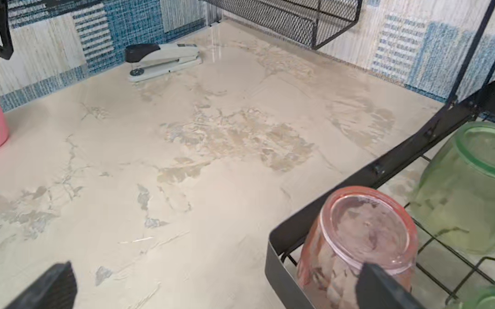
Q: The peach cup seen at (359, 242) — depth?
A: 229 millimetres
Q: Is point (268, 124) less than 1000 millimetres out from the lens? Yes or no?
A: yes
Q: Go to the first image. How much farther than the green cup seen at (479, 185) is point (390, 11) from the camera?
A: 258 millimetres
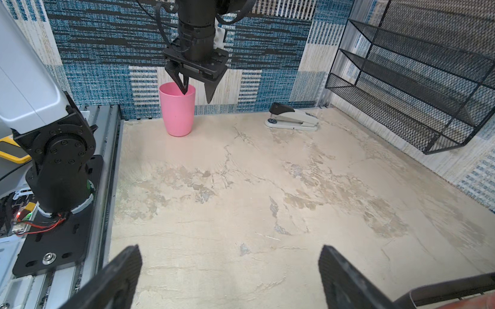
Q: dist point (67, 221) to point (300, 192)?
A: 384 millimetres
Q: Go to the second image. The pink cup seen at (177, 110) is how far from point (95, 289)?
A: 402 millimetres
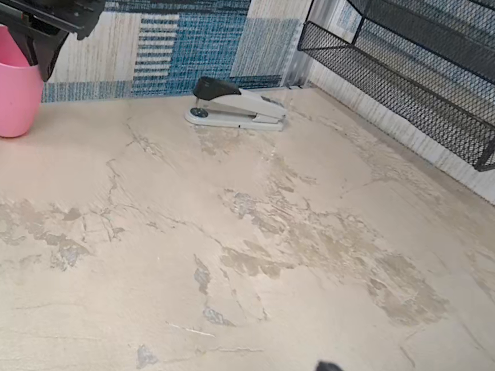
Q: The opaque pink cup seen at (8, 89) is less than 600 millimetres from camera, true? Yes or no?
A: yes
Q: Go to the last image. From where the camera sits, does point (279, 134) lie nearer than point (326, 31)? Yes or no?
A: yes
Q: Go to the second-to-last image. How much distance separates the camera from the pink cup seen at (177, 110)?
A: 430 millimetres
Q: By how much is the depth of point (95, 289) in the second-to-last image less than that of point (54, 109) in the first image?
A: 445 millimetres
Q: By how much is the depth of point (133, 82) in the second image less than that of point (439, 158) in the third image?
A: 170 millimetres
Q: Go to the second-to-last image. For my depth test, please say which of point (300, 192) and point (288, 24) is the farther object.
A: point (288, 24)
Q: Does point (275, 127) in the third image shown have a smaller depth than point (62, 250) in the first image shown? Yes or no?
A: no
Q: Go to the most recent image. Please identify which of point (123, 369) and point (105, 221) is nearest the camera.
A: point (123, 369)
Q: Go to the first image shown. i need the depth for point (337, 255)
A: 222 millimetres
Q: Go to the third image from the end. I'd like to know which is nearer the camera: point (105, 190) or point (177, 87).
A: point (105, 190)
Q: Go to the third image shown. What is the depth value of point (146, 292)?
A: 327 millimetres
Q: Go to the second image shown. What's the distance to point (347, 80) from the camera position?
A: 733 millimetres
